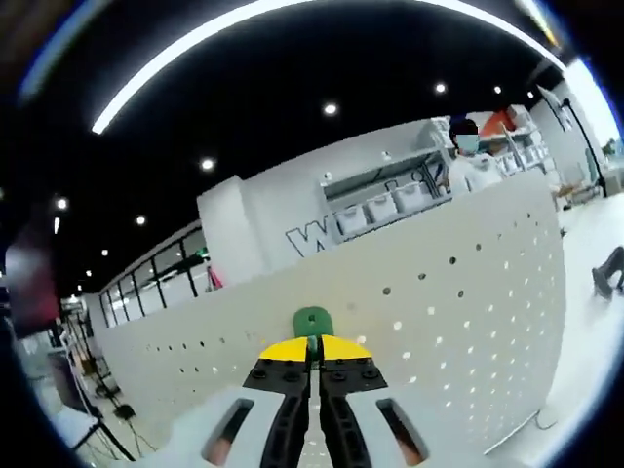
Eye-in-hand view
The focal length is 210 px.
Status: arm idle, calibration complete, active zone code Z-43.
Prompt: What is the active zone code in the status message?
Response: Z-43

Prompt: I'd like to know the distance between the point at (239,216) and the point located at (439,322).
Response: 2.61m

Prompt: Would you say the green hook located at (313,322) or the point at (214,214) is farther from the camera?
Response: the point at (214,214)

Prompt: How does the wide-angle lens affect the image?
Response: It curves and distorts the edges

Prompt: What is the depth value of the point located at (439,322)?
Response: 0.12m

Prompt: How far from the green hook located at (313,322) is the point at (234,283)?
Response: 2.54m

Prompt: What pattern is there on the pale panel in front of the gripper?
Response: It has rows of small round holes.

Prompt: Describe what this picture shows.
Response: A gripper with yellow-tipped parts faces a pale pegboard panel with a small green piece on it, in a room with a dark ceiling, shelves and a person wearing a mask.

